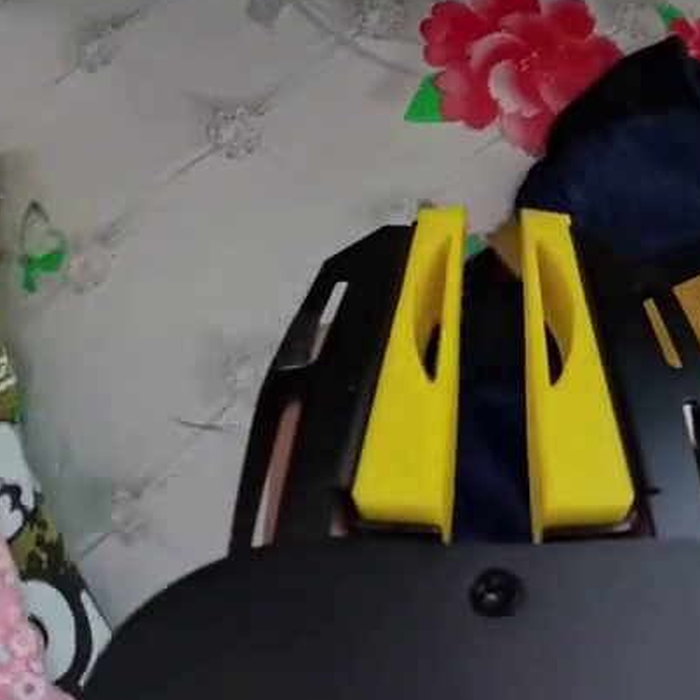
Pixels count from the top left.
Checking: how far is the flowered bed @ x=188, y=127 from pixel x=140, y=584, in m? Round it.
0.33 m
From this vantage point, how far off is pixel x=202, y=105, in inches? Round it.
13 in
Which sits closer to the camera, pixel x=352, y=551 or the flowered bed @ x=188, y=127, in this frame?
pixel x=352, y=551
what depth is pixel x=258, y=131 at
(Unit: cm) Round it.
33 cm
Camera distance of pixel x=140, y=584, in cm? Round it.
35 cm
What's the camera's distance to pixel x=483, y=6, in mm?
322 mm
